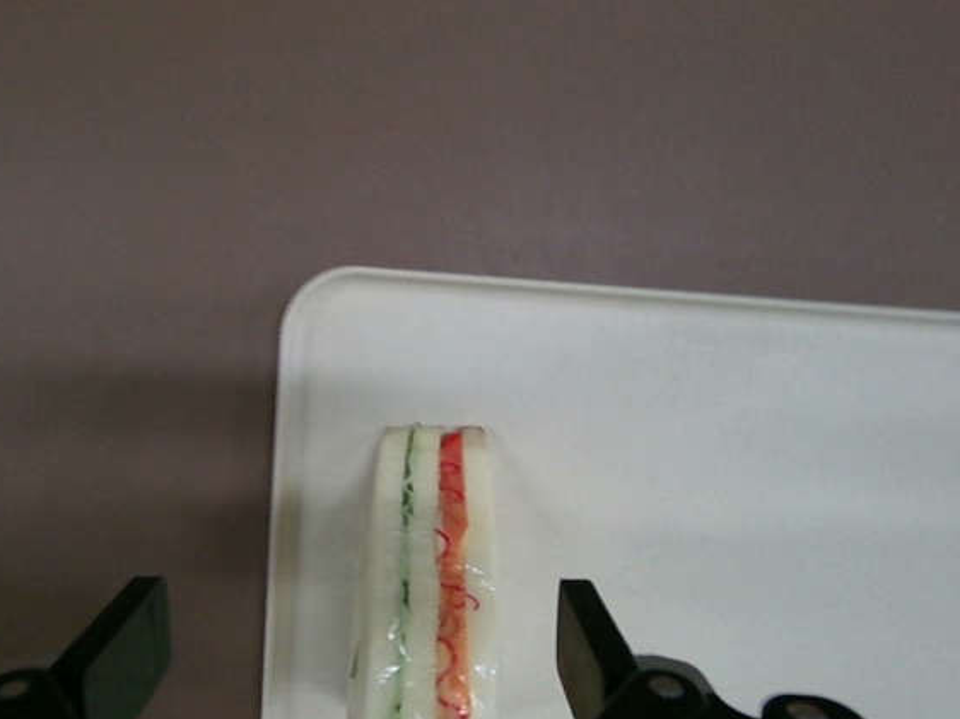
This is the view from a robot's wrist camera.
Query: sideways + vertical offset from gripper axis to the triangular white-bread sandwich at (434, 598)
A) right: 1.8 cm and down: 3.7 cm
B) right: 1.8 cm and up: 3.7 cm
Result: A
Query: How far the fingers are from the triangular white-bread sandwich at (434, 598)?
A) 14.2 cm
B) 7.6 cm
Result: B
